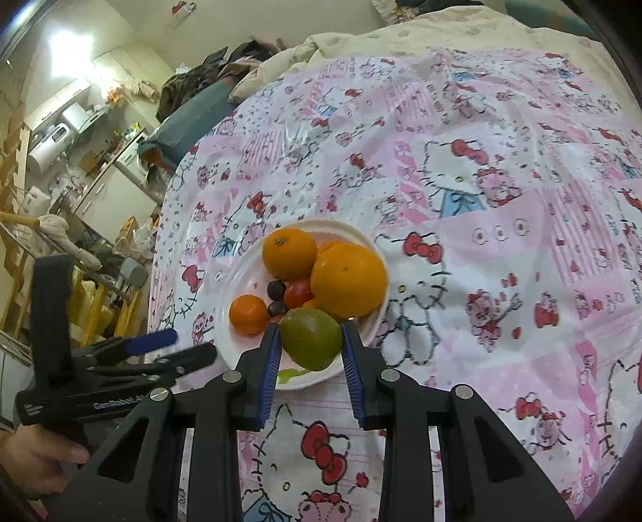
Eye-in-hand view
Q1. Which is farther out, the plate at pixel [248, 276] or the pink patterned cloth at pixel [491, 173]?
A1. The more distant is the plate.

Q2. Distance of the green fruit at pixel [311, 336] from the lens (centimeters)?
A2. Depth: 10.8 cm.

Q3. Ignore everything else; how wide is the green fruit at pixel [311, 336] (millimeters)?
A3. 31 mm, roughly.

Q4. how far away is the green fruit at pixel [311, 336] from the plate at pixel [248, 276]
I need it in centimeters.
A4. About 21.7 cm, straight-line.

